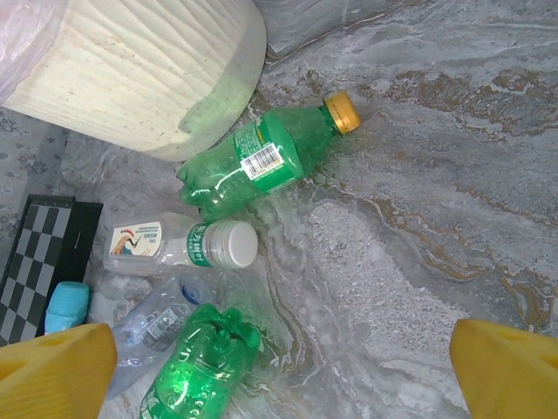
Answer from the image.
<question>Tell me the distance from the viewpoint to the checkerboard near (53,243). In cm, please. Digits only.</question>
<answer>47</answer>
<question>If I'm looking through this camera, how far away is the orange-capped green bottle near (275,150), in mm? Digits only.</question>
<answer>255</answer>
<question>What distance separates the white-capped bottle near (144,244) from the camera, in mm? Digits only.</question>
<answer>309</answer>
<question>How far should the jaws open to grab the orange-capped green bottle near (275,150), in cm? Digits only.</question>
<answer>6</answer>
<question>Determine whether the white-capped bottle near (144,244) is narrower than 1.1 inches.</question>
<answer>no</answer>
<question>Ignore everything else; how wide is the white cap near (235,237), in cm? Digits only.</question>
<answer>4</answer>
